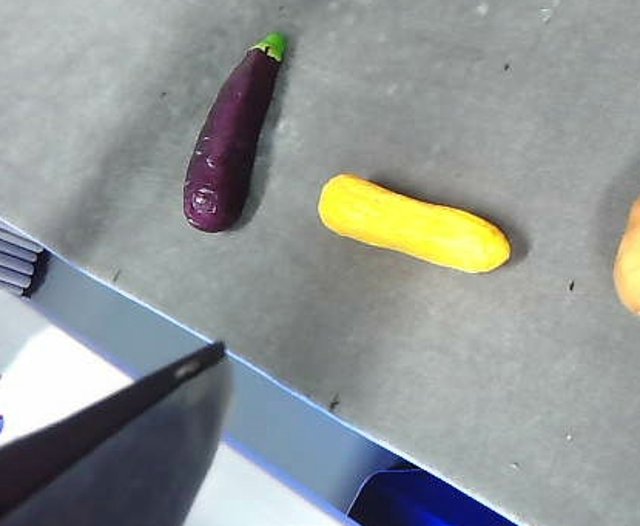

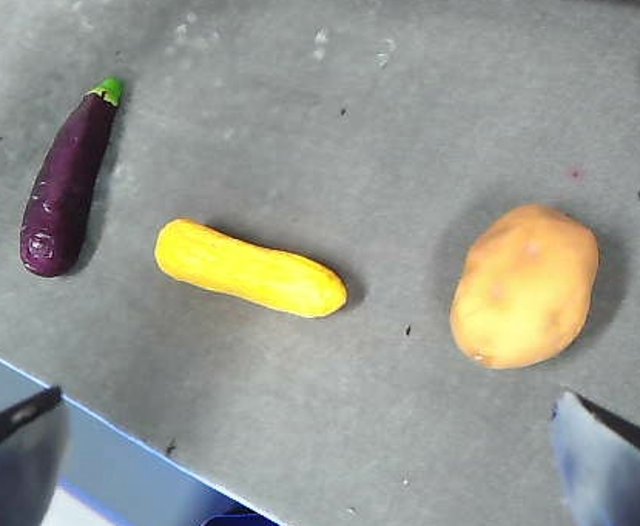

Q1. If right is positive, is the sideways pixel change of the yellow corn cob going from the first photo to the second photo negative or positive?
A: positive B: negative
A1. B

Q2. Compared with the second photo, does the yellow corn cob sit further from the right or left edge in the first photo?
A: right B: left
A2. B

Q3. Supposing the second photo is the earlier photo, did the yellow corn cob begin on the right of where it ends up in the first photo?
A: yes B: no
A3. B

